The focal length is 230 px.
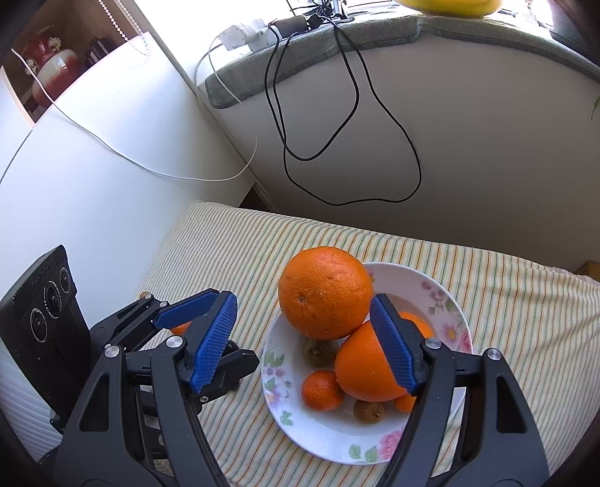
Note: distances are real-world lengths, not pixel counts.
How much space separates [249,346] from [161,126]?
43.1cm

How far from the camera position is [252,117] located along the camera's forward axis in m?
0.400

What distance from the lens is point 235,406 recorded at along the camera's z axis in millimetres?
182

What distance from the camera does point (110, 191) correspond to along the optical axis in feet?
1.002

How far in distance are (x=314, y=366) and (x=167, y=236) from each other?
0.402m

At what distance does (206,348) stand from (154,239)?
1.414 ft

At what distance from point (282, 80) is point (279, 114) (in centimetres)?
7.1

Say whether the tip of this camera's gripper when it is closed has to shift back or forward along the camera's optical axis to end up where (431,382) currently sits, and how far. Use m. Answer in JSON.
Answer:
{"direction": "back", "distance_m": 0.078}

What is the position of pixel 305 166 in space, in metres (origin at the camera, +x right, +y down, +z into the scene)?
(0.007, -0.148, 0.467)

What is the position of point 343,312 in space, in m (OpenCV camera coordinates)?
(0.026, 0.046, 0.135)

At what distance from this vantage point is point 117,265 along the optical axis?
1.100ft

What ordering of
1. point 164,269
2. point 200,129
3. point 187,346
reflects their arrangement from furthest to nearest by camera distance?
point 200,129, point 164,269, point 187,346

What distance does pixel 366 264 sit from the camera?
7.47 inches

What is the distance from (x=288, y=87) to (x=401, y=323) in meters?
0.361

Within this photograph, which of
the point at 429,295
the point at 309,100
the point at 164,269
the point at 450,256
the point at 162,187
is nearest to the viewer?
the point at 429,295

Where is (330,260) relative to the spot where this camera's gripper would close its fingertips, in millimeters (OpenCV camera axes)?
(17, -21, 15)

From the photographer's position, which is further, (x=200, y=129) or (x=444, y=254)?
(x=200, y=129)

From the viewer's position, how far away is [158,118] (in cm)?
35.2

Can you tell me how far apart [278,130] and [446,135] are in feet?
0.963

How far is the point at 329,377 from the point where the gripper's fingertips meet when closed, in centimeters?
7.2

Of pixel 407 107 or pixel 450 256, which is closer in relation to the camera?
pixel 450 256

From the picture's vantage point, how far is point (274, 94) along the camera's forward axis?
32.1 cm

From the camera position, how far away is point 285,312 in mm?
154

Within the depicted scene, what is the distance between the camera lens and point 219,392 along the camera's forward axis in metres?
0.086

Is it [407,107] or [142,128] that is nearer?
[407,107]

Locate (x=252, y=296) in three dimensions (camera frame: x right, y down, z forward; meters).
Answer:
(-0.056, 0.067, 0.254)

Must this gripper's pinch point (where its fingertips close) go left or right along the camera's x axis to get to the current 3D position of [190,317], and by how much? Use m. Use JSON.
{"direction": "left", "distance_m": 0.081}
